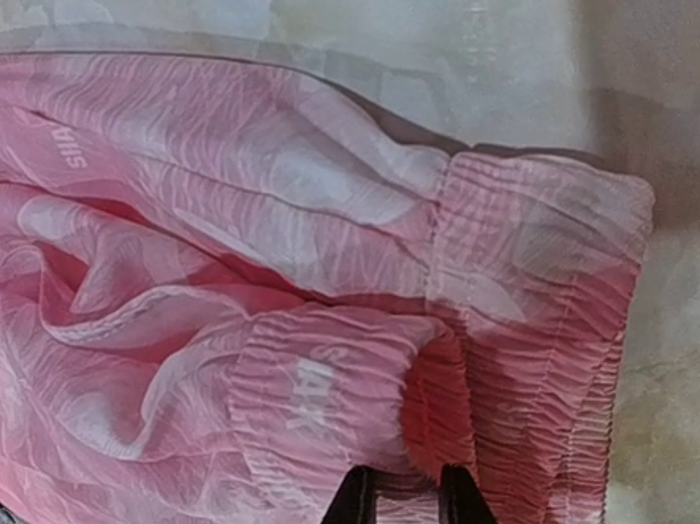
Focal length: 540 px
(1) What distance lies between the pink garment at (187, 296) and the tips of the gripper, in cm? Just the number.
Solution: 7.8
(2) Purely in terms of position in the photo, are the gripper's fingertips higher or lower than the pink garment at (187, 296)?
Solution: lower
